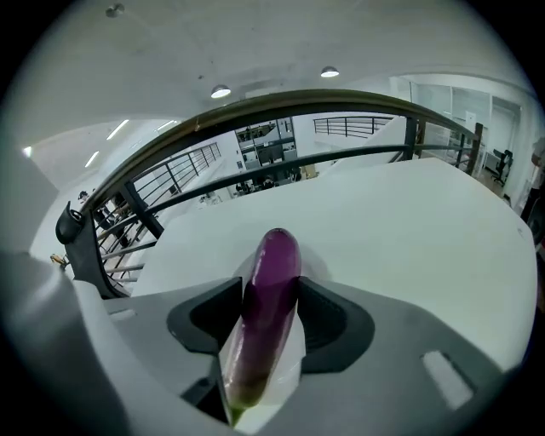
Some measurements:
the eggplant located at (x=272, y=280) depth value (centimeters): 9.7
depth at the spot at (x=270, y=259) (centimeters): 10.6
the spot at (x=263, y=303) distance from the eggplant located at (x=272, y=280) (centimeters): 1.9
